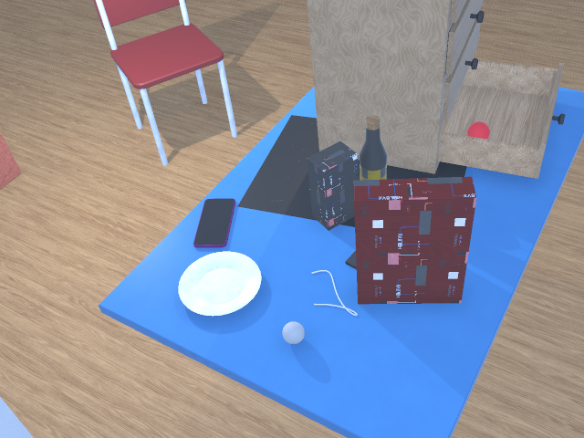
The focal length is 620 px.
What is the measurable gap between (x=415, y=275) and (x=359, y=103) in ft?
1.574

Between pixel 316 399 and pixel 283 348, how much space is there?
0.417 feet

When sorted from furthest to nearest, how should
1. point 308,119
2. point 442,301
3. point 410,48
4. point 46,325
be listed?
point 46,325 > point 308,119 > point 410,48 > point 442,301

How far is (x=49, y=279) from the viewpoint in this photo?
8.322ft

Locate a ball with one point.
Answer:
(479,130)

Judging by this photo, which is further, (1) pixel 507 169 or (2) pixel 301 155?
(2) pixel 301 155

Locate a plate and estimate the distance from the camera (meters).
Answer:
(219, 283), 1.316 meters

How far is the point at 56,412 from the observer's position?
2.086m

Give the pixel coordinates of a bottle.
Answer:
(372,152)

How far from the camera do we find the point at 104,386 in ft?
7.030

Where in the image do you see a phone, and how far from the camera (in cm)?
(214, 223), 144.7 cm

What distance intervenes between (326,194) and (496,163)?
0.433m

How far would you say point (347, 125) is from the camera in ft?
4.971

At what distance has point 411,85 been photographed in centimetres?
136.6

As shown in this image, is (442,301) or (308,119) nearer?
(442,301)

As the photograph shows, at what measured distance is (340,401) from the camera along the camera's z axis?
1.095 metres

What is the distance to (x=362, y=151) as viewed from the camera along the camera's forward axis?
1.352m

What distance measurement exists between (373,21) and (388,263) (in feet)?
1.702

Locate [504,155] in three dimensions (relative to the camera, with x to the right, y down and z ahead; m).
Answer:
(0.491, -0.147, 1.428)

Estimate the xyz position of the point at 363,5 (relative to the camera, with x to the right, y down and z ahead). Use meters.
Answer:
(0.149, -0.444, 1.283)

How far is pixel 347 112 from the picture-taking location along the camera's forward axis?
148.9 cm
